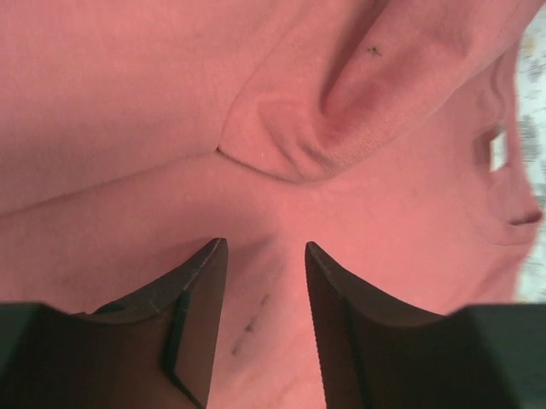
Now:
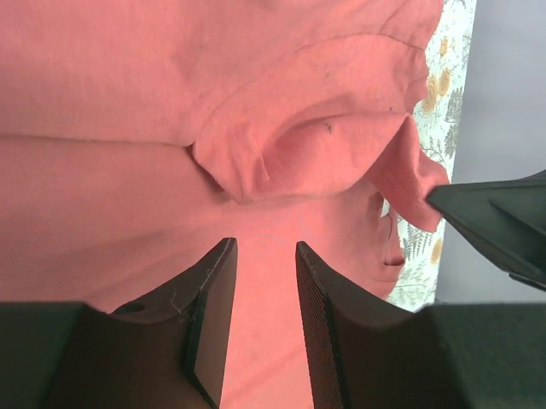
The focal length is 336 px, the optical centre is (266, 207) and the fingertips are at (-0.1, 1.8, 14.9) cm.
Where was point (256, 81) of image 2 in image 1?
[276, 49]
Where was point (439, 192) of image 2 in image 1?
out of view
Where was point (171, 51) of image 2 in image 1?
[164, 53]
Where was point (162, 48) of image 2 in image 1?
[152, 54]
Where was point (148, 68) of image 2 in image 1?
[144, 85]
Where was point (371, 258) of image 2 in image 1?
[490, 220]
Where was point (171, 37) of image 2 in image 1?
[159, 36]
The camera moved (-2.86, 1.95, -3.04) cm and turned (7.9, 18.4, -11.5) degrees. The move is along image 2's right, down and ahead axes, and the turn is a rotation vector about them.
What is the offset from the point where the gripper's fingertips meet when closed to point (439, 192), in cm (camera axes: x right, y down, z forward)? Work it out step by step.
In image 1: out of view, so can't triangulate
Depth ≈ 21.2 cm
Right of the camera ≈ 11.1 cm
Down from the camera ≈ -0.9 cm
From the fingertips = (right, down, depth) - fingertips = (11.1, -0.9, 21.2) - (-0.1, 1.8, 14.9) = (11.2, -2.7, 6.3) cm
Between the fingers? no
